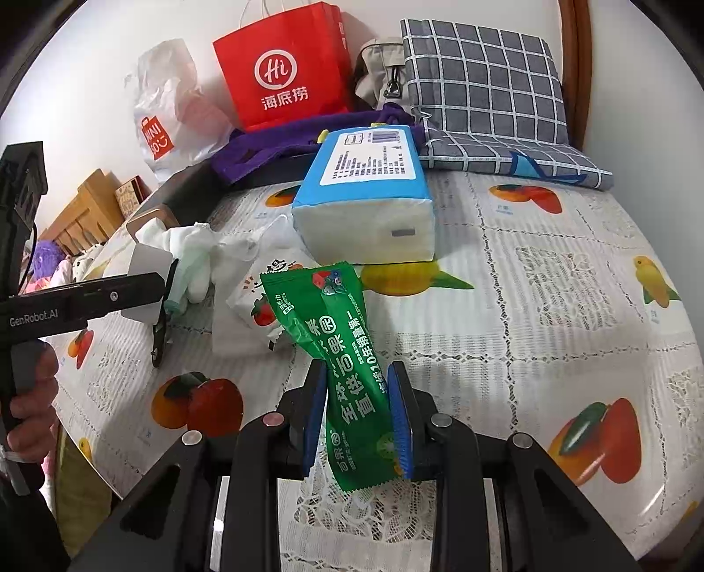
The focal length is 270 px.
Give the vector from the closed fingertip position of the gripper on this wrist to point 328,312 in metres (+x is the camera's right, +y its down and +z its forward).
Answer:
(-0.016, -0.030, 0.008)

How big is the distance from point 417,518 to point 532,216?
25.0cm

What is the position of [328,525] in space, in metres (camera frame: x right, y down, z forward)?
(-0.014, 0.105, 0.093)

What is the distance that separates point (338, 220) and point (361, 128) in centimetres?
14.9

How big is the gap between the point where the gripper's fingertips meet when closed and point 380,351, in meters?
0.025

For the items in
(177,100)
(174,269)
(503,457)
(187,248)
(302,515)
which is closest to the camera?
(503,457)

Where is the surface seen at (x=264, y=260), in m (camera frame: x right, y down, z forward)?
(-0.067, -0.028, 0.187)

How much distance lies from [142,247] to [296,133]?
0.403 metres

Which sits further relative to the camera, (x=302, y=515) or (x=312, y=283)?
(x=312, y=283)

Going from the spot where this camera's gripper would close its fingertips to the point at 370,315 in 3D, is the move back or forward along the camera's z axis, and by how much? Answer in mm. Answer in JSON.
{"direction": "forward", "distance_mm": 37}

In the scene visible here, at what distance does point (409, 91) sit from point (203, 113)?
1.328ft

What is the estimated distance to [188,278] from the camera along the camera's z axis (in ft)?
0.584

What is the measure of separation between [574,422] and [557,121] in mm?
447

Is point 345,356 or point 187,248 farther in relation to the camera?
point 187,248

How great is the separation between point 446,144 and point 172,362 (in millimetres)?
352

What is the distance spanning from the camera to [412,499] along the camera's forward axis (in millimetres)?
96

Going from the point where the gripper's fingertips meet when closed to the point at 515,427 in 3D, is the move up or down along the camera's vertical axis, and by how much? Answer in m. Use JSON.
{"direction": "down", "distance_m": 0.028}

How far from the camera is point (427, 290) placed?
171 mm

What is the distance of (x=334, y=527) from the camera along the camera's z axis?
0.092 metres

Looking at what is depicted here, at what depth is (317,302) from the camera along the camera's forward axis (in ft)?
0.457

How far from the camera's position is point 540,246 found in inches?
7.12

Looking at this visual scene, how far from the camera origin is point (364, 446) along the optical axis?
0.340 ft

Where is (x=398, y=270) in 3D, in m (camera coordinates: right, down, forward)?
(0.029, -0.020, 0.187)

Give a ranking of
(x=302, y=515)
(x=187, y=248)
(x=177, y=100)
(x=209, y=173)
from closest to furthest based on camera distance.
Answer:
(x=302, y=515) < (x=187, y=248) < (x=209, y=173) < (x=177, y=100)

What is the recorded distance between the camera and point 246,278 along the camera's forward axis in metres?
0.180

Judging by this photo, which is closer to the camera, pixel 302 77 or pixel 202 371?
pixel 202 371

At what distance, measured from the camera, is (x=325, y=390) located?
10.8 centimetres
